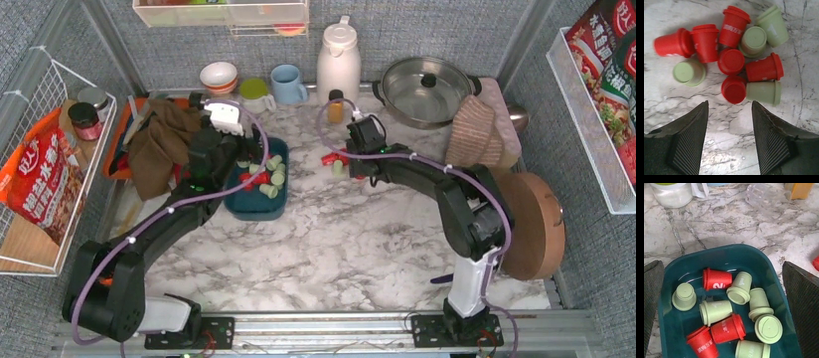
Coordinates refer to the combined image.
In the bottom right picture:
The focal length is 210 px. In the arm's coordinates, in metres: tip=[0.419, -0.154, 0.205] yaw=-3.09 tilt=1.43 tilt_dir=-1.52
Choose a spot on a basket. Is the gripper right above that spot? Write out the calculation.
Basket: at (763, 267)
Spot straight below the gripper: (718, 316)
Error right in the picture ≈ 0.065 m
Error up in the picture ≈ 0.066 m
Picture right, in the arm's axes = (cos(yaw), sin(yaw)) = (cos(-3.09), sin(-3.09)) = (-0.999, -0.052)
Picture up, in the arm's axes = (-sin(yaw), cos(yaw)) = (0.052, -0.999)
Move = error right × picture right + error up × picture up = 0.065 × (-0.999, -0.052) + 0.066 × (0.052, -0.999) = (-0.062, -0.069) m
Goal = tip + move = (0.419, -0.154) + (-0.062, -0.069) = (0.357, -0.223) m
Distance to move = √((-0.062)² + (-0.069)²) = 0.093 m
Lined up (within 0.02 m)? 0.093 ≥ 0.02, so no
